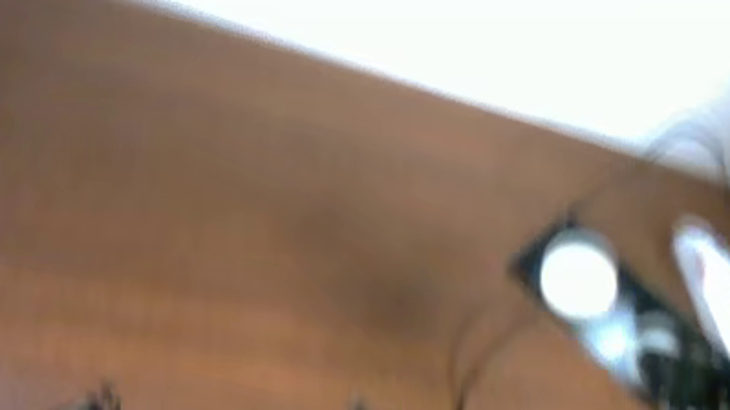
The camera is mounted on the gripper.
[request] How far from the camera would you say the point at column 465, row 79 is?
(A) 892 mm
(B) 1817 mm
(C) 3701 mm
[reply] A
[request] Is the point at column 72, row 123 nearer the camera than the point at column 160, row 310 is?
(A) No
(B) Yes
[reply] A
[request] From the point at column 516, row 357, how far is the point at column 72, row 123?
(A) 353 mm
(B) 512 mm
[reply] B
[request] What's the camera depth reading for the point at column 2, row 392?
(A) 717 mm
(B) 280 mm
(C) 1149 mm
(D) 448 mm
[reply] D
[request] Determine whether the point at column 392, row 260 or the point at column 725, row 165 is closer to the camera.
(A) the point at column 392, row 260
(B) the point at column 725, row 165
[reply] A
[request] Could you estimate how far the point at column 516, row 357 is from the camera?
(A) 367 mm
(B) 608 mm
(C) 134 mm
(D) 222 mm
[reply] B
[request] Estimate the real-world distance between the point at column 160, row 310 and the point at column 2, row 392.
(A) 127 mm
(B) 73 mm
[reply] A
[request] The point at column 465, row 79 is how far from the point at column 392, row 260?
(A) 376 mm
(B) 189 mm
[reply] A
